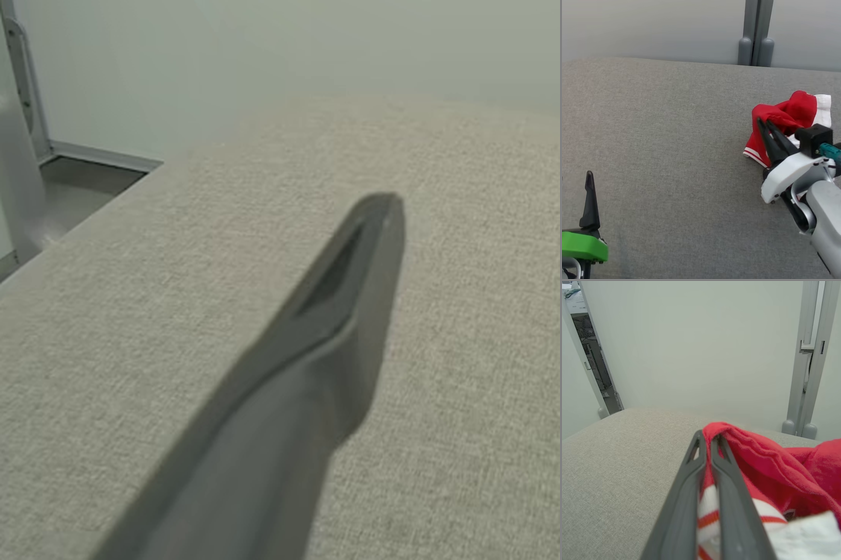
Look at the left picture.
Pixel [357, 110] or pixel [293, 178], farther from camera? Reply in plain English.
Pixel [357, 110] is the farther one.
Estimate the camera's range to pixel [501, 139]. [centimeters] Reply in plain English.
About 44.1 cm.
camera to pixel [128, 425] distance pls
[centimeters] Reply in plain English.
Roughly 29.4 cm from the viewpoint.
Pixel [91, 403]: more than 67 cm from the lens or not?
Nope.
